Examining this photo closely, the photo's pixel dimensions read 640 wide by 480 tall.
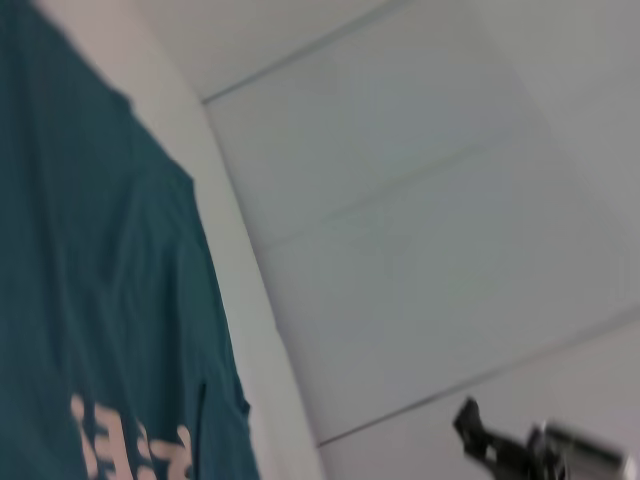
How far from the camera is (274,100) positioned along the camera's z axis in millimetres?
1325

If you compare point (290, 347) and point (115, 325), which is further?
point (290, 347)

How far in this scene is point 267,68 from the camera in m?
1.35

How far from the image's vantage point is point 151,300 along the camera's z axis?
54.2 cm

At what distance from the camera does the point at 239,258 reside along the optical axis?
39.65 inches

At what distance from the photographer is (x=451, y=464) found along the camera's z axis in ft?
3.09

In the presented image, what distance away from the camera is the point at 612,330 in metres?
0.96

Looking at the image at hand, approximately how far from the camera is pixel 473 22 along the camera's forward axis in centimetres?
126.2

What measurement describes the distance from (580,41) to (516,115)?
0.20 metres

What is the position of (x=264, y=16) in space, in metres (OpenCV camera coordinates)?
(-0.099, -0.462, 1.242)

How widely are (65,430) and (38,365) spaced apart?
0.125 feet

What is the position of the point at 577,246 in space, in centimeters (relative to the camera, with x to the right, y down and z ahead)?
(44.0, 0.3, 102.4)

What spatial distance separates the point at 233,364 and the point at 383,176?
605 mm

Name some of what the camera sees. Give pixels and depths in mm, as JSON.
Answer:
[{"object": "shirt", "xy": [91, 301], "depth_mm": 427}]

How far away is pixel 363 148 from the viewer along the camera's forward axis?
4.001ft

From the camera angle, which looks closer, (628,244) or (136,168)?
(136,168)

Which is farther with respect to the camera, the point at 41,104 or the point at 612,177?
the point at 612,177

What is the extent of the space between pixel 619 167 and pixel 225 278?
704mm
